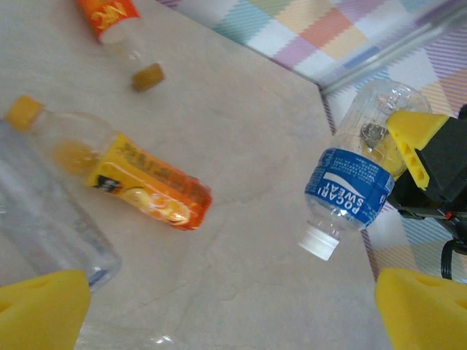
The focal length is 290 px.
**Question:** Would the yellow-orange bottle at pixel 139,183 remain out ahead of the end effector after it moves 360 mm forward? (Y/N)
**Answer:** N

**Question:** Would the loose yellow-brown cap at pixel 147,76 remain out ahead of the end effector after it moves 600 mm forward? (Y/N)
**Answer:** N

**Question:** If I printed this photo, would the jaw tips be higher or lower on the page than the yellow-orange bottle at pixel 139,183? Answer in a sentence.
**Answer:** The jaw tips are lower in the photo.

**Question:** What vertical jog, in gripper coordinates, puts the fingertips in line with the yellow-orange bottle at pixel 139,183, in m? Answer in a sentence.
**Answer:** The gripper's vertical error to the yellow-orange bottle at pixel 139,183, expressed in its own frame, is 0.055 m down.

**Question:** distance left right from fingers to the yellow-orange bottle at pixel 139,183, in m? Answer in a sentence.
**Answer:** Measured left/right from the fingertips, the yellow-orange bottle at pixel 139,183 sits 0.087 m to the left.

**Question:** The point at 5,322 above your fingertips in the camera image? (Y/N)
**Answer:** N.

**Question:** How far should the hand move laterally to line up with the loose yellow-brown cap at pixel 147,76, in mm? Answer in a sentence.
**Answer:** Lining my fingers up with the loose yellow-brown cap at pixel 147,76 takes a sideways move of 102 mm to the left.

